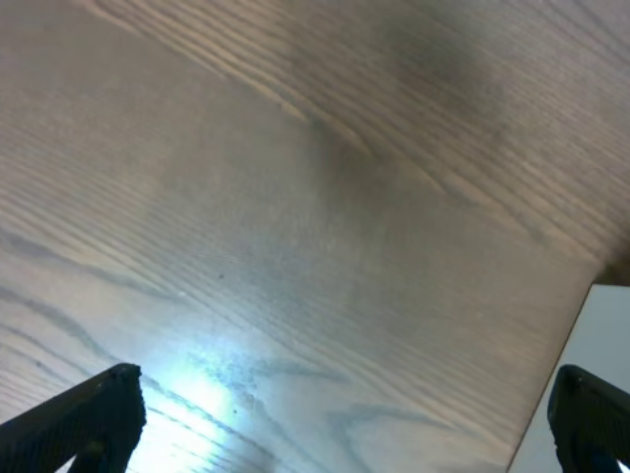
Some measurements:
The range from the camera to the spot at <609, 220> is 0.38 metres.
The scene depth at the spot at <530, 372> is 0.37 metres.
distance from the spot at <208, 301> to the spot at <40, 61> is roughly 0.24 metres
A string stretched from the spot at <460, 145> to the spot at <293, 193> would measure 0.16 metres.
The z-distance from the camera to the spot at <40, 61> is 0.36 metres.
The real-world distance between the spot at <336, 302> and the spot at <609, 220> is approximately 0.27 metres.
The depth of the spot at <336, 302> is 0.36 metres.
